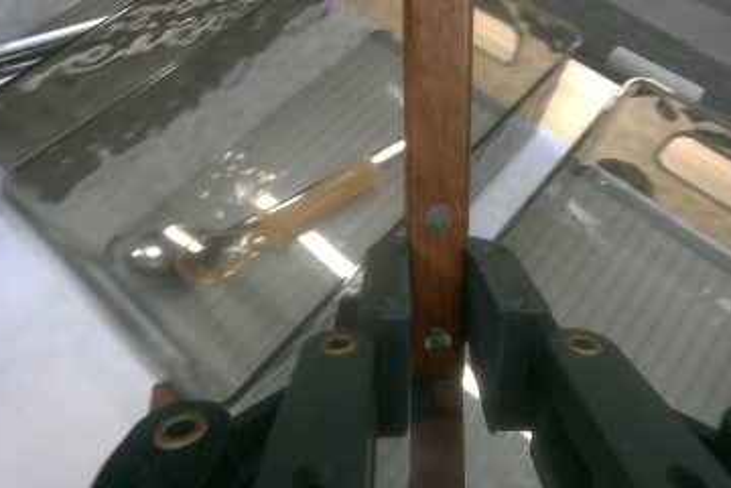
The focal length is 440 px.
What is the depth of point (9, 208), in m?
0.276
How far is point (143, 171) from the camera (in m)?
0.252
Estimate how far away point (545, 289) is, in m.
0.259
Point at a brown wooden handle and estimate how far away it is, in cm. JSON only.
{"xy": [295, 214], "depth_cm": 26.2}
